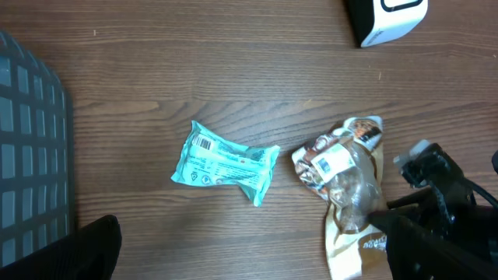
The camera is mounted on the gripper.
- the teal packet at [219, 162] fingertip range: 23.6 cm
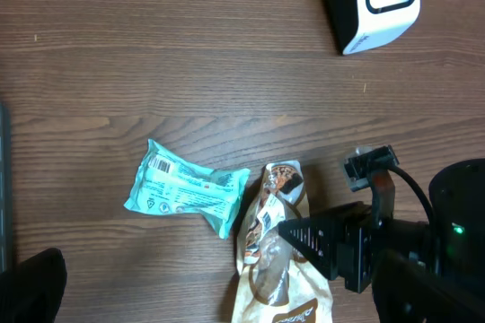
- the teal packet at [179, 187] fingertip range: 23.6 cm
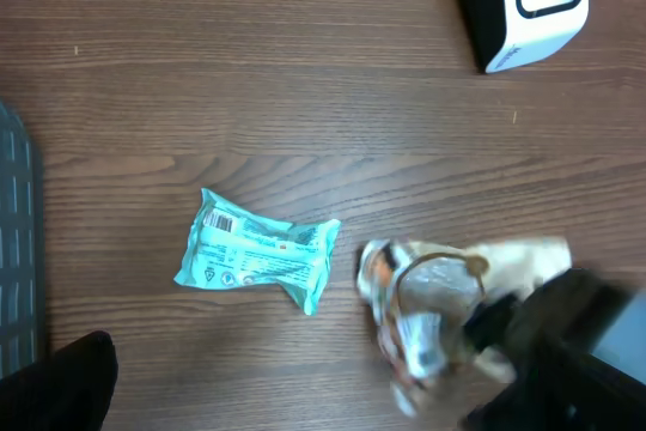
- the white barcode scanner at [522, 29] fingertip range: 37.4 cm
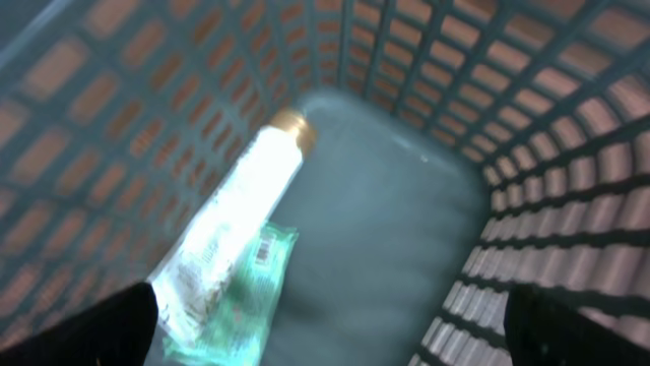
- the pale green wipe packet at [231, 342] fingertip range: 21.5 cm
